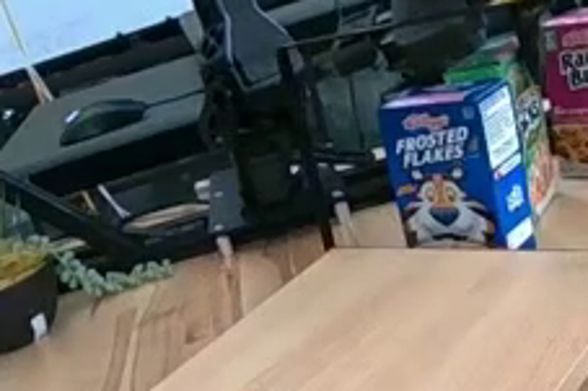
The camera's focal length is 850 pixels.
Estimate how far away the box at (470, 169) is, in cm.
52.8
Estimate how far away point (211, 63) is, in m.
0.709
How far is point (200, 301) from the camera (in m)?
0.665
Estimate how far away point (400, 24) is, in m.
0.523
